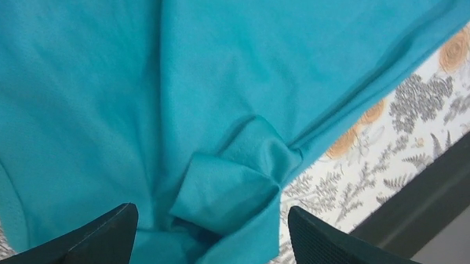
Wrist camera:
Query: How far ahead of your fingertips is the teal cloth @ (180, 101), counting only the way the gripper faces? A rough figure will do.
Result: The axial distance from the jaws to the teal cloth @ (180, 101) is 69 millimetres.
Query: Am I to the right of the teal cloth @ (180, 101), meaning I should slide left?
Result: yes
